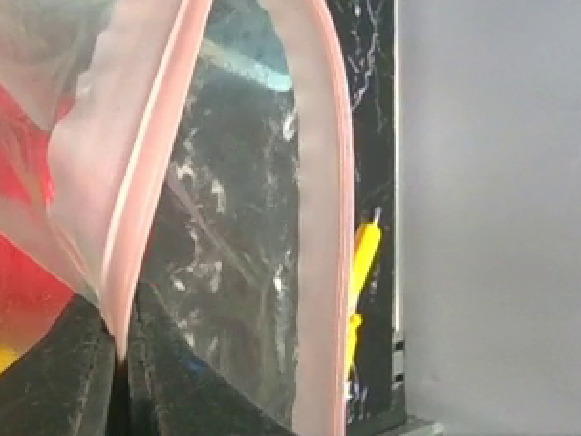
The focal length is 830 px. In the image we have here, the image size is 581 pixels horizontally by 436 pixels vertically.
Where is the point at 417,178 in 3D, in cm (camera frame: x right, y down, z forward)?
(11.4, -3.7, 80.5)

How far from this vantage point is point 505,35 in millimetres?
740

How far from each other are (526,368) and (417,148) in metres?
0.21

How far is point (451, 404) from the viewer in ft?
2.64

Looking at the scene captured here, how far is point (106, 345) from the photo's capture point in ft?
0.36

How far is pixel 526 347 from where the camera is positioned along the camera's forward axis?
752 millimetres

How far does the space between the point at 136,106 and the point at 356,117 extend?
0.59 m

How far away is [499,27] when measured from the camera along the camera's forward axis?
0.74m

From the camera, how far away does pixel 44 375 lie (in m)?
0.09

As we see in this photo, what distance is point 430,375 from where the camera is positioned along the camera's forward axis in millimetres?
814

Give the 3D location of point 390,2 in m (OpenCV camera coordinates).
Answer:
(0.083, -0.185, 0.734)

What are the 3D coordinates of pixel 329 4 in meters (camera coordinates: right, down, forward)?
(0.029, -0.169, 0.670)

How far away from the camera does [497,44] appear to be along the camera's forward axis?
0.74 m

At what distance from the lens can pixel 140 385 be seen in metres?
0.10

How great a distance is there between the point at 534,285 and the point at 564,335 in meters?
0.05
